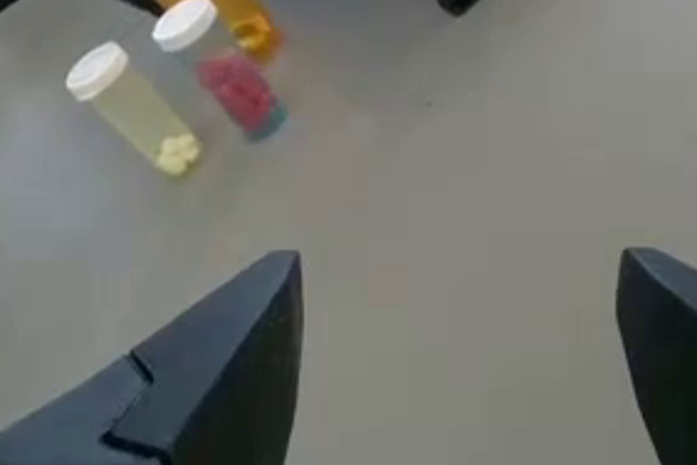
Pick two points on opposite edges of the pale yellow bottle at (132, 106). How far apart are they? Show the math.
Actual span ≈ 5.8 cm
Opposite edges: (83, 57), (191, 165)
Span in the image = √((191 - 83)² + (165 - 57)²) = 153 px
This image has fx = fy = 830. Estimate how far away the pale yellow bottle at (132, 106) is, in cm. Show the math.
Distance = focal length · actual span / span in the image = 830 · 5.8 / 153 = 31.5 cm
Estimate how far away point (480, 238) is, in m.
0.235
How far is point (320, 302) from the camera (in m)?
0.248
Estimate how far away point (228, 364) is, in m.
0.076
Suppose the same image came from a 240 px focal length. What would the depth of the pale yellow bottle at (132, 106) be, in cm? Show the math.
Distance = focal length · actual span / span in the image = 240 · 5.8 / 153 = 9.1 cm
